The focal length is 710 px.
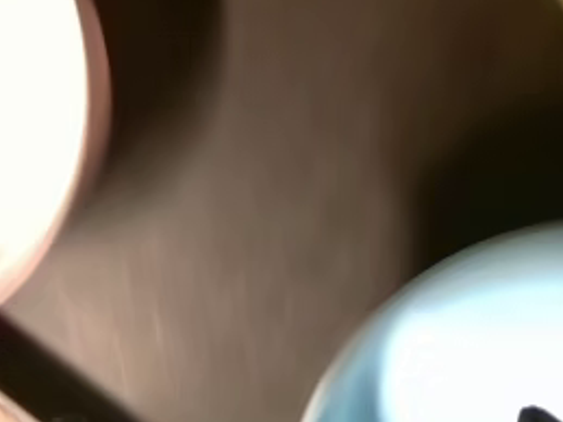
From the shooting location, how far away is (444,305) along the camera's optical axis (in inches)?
7.16

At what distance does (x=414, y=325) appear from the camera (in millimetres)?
183

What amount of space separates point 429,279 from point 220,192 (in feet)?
0.201

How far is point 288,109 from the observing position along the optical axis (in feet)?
0.620

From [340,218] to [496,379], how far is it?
5.9 centimetres

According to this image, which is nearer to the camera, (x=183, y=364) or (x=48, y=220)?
(x=48, y=220)

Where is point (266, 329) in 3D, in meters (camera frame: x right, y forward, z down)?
(-0.004, 0.198, 0.033)

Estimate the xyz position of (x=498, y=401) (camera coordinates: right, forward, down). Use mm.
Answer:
(57, 184, 50)

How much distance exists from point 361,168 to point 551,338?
0.065 metres

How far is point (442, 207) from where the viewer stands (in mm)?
188

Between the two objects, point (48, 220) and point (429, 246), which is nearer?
point (48, 220)

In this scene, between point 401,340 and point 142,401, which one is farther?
point 142,401

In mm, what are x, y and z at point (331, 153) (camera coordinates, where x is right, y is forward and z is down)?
(13, 189, -15)

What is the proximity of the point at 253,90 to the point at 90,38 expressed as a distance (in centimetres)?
4.5

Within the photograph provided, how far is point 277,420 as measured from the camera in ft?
0.660

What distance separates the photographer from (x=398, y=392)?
0.184 m

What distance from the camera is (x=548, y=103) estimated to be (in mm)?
181

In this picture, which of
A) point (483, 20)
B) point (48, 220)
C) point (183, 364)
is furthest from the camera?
point (183, 364)

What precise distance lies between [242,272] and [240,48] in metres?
0.061

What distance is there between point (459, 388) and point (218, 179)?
0.278ft

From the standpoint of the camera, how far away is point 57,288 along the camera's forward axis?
0.666ft

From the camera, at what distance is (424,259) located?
19.0cm

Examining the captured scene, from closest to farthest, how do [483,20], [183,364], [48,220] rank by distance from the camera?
[48,220] < [483,20] < [183,364]
